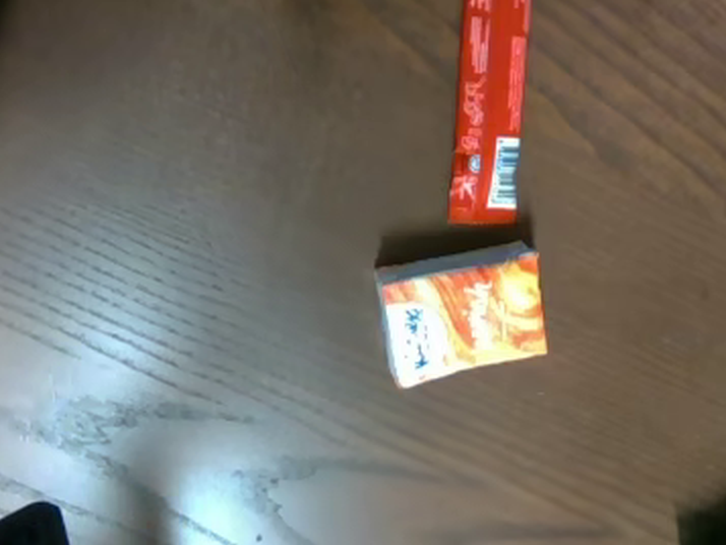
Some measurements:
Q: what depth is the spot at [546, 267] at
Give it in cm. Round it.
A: Depth: 33 centimeters.
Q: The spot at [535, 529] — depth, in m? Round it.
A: The camera is 0.36 meters from the spot at [535, 529].
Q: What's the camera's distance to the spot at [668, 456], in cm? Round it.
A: It's 37 centimeters away.
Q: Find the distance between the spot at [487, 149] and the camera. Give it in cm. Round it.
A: Depth: 30 centimeters.
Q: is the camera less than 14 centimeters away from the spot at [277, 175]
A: no
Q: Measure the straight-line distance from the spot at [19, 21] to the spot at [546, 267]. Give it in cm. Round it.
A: Around 26 centimeters.
